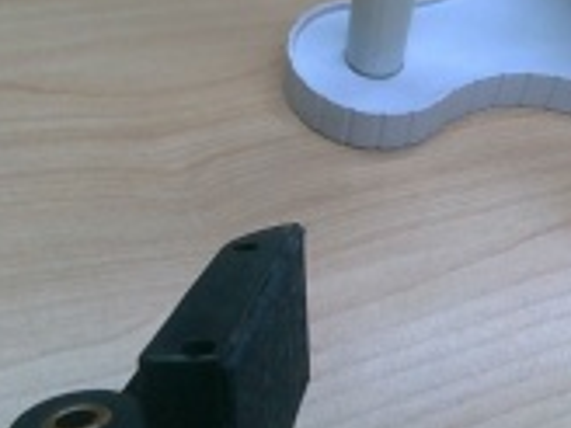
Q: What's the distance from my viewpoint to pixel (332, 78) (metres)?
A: 0.249 metres
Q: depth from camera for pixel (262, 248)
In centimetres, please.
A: 9.6 centimetres
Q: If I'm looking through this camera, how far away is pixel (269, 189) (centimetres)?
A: 23.7 centimetres
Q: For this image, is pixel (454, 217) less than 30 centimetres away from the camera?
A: Yes
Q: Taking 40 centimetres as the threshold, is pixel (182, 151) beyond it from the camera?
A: No
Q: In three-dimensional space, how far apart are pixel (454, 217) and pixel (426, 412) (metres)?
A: 0.066 metres
